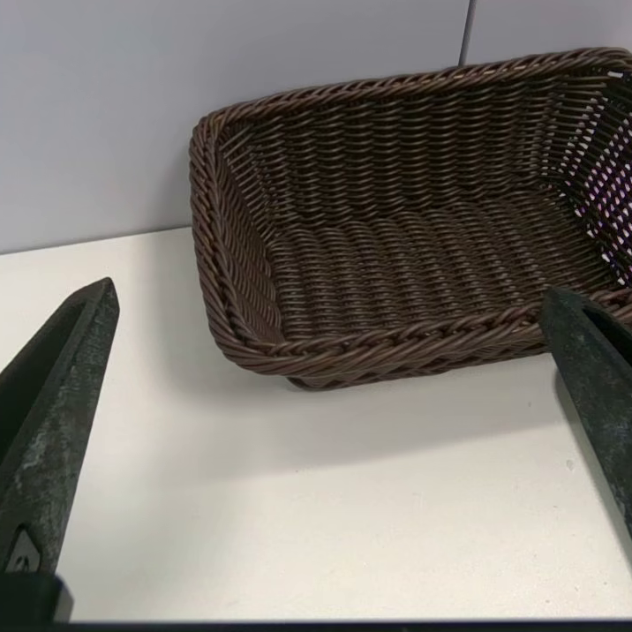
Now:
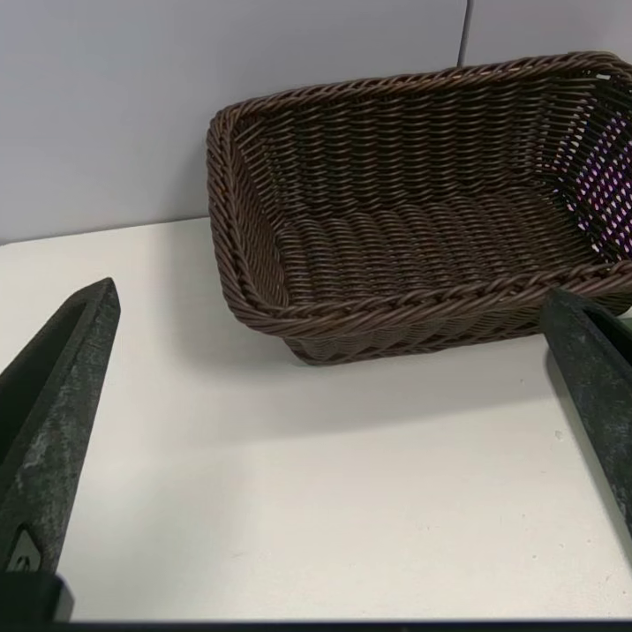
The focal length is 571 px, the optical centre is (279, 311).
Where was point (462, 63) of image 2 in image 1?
[463, 61]
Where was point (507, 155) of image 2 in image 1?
[511, 158]
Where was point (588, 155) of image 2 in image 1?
[598, 158]
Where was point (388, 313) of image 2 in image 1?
[391, 349]
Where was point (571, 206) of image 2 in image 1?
[579, 211]
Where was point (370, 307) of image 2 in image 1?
[370, 342]
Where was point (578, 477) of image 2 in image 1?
[592, 511]
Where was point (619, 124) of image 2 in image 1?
out of view
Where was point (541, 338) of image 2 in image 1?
[549, 357]
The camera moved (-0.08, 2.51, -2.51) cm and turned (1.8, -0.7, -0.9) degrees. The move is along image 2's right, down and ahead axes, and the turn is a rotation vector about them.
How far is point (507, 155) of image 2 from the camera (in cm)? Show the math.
In image 1: (511, 158)
Lens distortion: small
With the camera's turn undone = (511, 158) rotated by (-1.8, 0.7, 0.9) degrees = (520, 180)
Shift in y = 180 - 155 = 25 px
Pixels from centre = 180 - 311 = -131 px
Depth = (focal length * move down - pixels from centre * move ahead) / shift = (571 * 2.51 - (-131) * (-2.51)) / 25 = (1433.21 - 328.81) / 25 = 1104.4 / 25 = 44.2 cm
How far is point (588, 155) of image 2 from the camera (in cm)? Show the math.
In image 1: (598, 158)
Lens distortion: small
With the camera's turn undone = (598, 158) rotated by (-1.8, 0.7, 0.9) degrees = (607, 181)
Shift in y = 181 - 155 = 26 px
Pixels from centre = 181 - 311 = -130 px
Depth = (focal length * move down - pixels from centre * move ahead) / shift = (571 * 2.51 - (-130) * (-2.51)) / 26 = (1433.21 - 326.3) / 26 = 1106.91 / 26 = 42.6 cm
